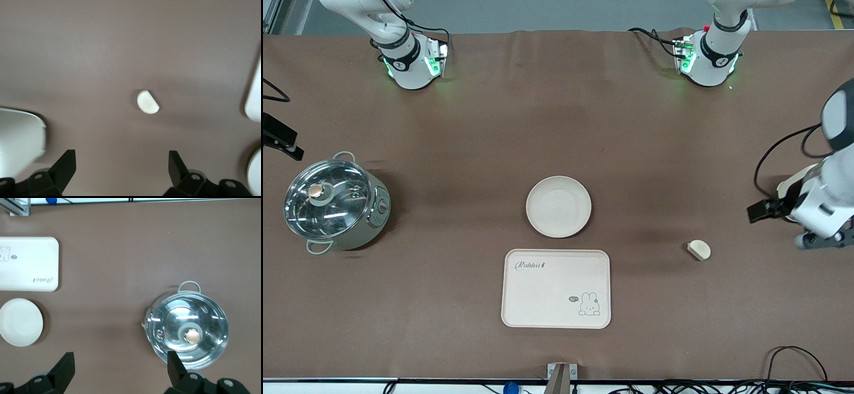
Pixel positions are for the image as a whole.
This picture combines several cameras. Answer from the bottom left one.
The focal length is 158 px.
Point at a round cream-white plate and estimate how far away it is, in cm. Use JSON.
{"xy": [20, 322], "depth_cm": 67.1}
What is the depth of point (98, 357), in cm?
64.8
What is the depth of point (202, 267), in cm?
60.1
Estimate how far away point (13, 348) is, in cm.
68.0
